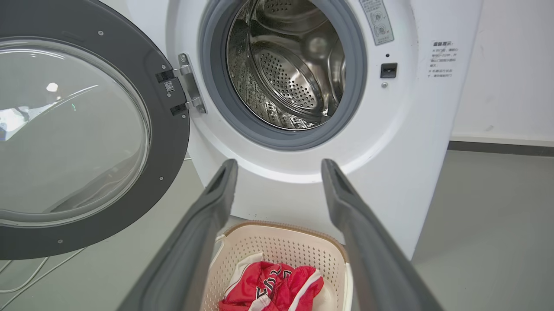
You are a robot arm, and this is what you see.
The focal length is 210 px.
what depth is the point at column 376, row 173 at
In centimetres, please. 41.8
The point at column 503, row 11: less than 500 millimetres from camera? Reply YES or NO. NO.
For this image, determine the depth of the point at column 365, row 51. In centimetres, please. 33.4
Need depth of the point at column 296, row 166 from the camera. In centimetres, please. 51.7
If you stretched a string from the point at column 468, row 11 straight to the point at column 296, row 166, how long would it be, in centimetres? 38.6
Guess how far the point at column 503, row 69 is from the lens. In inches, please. 26.8
